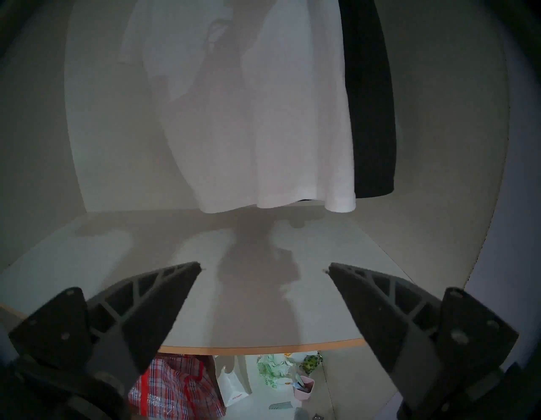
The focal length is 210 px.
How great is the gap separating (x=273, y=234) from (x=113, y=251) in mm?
425

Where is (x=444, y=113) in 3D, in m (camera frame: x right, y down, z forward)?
(0.287, -0.154, 0.279)

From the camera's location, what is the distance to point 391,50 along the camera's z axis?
38.1 cm

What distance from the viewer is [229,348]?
0.875 feet

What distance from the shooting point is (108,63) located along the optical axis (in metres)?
0.537

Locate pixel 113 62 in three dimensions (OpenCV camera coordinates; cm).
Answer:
(-49.2, -46.9, 53.7)

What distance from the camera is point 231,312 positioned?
32.6 cm

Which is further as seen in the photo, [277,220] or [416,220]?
[277,220]

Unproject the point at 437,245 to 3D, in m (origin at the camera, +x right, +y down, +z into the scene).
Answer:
(0.293, 0.063, 0.315)

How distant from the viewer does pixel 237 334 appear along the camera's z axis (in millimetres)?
288

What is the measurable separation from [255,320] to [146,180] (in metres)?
0.619

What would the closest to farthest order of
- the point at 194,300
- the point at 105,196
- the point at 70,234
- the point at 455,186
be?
the point at 455,186 < the point at 194,300 < the point at 70,234 < the point at 105,196

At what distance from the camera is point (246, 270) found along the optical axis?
0.426m

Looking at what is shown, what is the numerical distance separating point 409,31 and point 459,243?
40.4cm

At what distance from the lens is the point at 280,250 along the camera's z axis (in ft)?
1.637

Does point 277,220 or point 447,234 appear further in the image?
point 277,220

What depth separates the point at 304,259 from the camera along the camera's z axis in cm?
46.3

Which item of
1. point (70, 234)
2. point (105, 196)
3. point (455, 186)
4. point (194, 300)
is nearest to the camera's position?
point (455, 186)

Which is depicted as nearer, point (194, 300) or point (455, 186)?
point (455, 186)

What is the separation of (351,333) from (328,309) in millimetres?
54

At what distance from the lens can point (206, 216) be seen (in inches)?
27.38

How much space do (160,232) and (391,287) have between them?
2.047ft

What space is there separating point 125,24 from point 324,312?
3.101 feet
